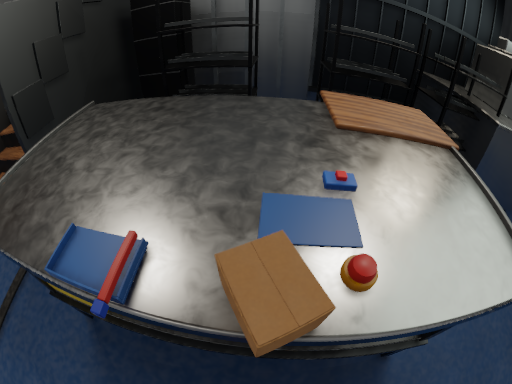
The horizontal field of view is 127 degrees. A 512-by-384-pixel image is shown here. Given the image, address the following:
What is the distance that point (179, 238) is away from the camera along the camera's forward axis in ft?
1.330

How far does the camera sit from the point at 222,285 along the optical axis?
1.080ft

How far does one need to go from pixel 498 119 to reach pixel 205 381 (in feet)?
9.189

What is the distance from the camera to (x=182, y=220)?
43.8 centimetres

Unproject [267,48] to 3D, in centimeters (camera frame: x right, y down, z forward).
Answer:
(15.0, -187.7, 260.7)

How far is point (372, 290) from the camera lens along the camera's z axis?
328 millimetres

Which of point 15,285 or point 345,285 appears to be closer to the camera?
point 345,285

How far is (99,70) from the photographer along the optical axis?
5.376 ft

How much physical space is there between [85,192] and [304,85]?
3044 millimetres

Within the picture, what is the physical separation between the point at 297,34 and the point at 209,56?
1418 millimetres

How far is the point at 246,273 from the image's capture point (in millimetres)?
261

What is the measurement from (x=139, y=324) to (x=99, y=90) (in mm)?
2106

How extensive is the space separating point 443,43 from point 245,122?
3.365 metres

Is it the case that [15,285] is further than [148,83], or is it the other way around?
[148,83]

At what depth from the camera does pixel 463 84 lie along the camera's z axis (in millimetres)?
2199

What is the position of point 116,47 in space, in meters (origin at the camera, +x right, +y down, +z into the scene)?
(-1.470, -1.522, 1.776)

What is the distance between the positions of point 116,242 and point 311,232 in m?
0.373

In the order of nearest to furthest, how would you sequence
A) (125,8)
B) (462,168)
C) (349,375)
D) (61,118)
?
(462,168) → (349,375) → (61,118) → (125,8)

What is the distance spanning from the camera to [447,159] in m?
0.661

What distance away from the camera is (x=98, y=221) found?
42.3 centimetres

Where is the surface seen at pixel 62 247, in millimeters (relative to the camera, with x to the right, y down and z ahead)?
(-400, 115, 348)

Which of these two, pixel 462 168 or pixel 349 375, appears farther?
pixel 349 375

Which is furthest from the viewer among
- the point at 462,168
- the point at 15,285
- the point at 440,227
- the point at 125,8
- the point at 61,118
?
the point at 125,8
